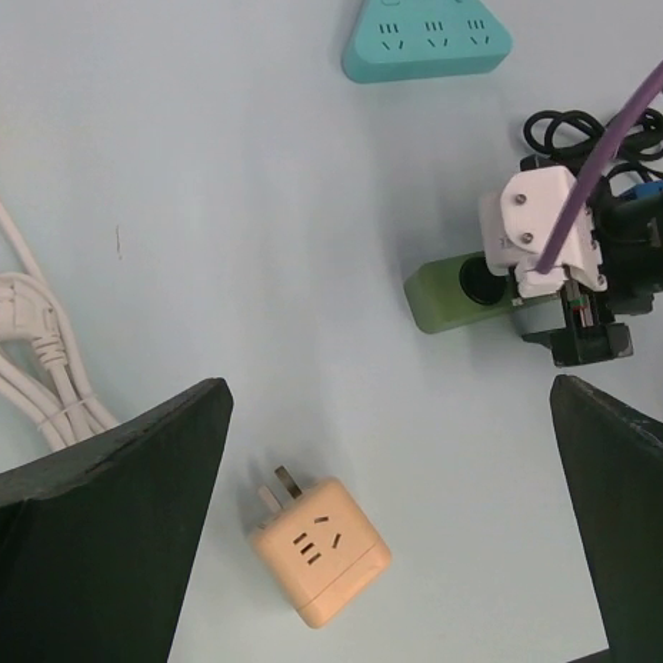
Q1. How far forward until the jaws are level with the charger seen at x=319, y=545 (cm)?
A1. 1.7 centimetres along the approach axis.

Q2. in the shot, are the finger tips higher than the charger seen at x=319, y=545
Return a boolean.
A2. True.

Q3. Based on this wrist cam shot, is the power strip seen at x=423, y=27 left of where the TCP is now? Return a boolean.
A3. False

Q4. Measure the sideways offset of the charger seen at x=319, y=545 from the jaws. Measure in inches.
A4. Probably 1.5 inches to the left.

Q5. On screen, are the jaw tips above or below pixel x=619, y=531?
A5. In the image, the jaw tips are above pixel x=619, y=531.

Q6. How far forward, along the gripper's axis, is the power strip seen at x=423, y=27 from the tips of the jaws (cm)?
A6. 39.8 centimetres or so.

